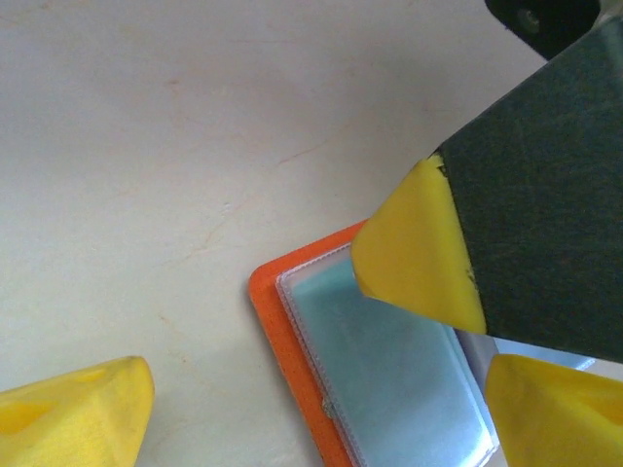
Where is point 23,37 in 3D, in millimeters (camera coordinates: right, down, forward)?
(-87, -59, 115)

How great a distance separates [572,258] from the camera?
60mm

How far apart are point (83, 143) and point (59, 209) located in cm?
2.2

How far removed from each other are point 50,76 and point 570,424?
0.514 feet

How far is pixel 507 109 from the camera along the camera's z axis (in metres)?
0.066

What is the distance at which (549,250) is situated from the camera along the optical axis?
0.204 ft

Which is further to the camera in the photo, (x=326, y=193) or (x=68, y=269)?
(x=326, y=193)

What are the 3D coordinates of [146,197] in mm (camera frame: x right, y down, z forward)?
(-53, -11, 122)

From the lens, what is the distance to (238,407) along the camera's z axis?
0.124 metres

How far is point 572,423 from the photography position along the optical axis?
6.4cm

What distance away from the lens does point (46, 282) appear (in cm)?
10.9

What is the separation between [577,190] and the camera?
0.060 metres

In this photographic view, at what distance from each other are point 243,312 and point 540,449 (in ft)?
0.289

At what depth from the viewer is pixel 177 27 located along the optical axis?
133mm

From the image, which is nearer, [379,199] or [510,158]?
[510,158]

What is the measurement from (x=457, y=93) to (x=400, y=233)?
12.8 centimetres

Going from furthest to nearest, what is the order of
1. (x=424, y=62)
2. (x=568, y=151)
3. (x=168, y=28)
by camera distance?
(x=424, y=62) → (x=168, y=28) → (x=568, y=151)

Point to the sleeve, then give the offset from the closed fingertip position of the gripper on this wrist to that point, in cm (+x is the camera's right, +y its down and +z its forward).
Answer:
(311, 322), offset (-0.2, -0.5, 3.3)
